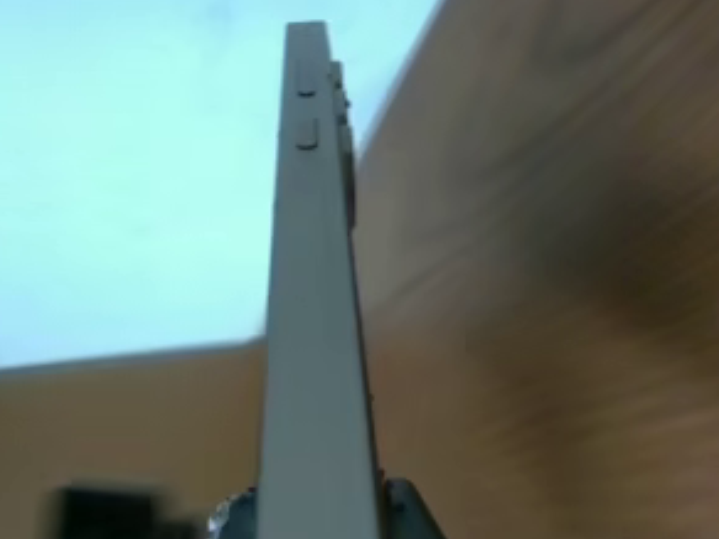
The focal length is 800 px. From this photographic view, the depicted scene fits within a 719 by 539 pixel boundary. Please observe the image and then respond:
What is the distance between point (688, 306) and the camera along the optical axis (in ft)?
1.131

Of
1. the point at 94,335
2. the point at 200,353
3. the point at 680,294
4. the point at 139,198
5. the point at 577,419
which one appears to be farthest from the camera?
the point at 200,353

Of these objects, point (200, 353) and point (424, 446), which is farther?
point (200, 353)

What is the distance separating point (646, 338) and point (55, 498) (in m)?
0.259

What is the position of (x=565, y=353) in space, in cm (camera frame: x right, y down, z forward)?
(10.7, 4.4, 42.7)

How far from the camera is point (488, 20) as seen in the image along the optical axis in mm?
469

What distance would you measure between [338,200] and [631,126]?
0.919 feet

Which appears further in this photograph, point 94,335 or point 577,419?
point 94,335

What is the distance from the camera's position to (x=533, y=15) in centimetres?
42.8

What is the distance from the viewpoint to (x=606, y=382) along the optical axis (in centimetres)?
39.8

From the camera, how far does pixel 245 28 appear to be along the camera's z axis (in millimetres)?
505

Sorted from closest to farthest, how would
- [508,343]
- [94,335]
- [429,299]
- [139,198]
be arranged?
[508,343]
[429,299]
[139,198]
[94,335]

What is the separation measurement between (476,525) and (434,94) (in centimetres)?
28.6

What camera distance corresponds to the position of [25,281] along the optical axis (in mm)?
765

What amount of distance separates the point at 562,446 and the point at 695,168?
0.564ft

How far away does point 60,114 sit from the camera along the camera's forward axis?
21.34 inches

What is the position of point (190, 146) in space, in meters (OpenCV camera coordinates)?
(-0.131, -0.095, 0.608)

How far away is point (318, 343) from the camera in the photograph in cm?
9.6

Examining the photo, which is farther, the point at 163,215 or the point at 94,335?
the point at 94,335

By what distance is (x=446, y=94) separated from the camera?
0.519m

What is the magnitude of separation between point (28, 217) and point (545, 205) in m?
0.438

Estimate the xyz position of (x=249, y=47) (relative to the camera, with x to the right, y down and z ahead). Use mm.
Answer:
(-73, -146, 523)

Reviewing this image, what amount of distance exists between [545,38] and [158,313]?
1.989 ft
